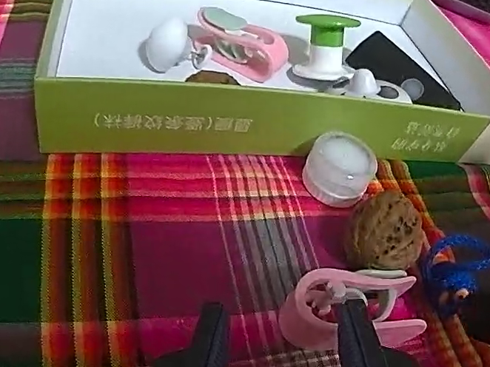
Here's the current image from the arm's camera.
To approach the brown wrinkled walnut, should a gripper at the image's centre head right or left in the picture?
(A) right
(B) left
A
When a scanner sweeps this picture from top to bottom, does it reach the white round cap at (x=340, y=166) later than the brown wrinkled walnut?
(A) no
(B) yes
A
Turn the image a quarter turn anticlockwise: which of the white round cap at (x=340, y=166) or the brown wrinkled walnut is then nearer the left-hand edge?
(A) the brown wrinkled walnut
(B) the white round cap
B
